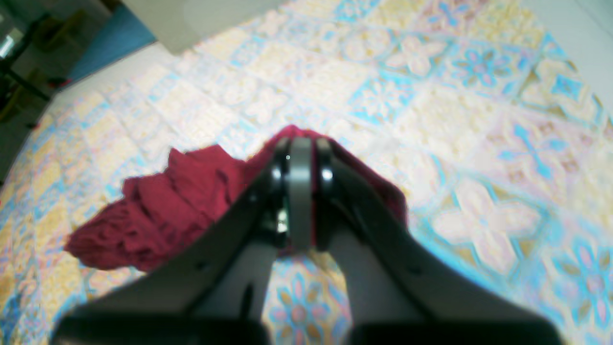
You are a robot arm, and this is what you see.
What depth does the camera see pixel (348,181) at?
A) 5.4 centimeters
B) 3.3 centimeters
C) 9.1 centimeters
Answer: C
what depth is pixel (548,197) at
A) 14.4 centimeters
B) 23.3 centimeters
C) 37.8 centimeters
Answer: B
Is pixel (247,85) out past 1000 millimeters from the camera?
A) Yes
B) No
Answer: B
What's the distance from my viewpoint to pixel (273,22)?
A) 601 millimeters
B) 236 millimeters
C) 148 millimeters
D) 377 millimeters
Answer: A
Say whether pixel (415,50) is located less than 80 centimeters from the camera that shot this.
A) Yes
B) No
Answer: A
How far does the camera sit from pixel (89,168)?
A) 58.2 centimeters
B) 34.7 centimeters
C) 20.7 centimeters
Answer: A
